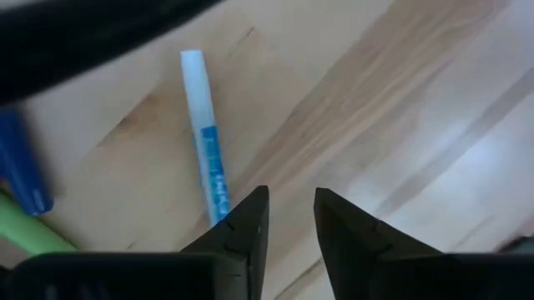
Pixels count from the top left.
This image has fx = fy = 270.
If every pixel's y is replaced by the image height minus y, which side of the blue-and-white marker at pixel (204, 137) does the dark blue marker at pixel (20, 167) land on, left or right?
left
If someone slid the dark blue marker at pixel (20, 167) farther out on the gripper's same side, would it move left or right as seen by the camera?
left
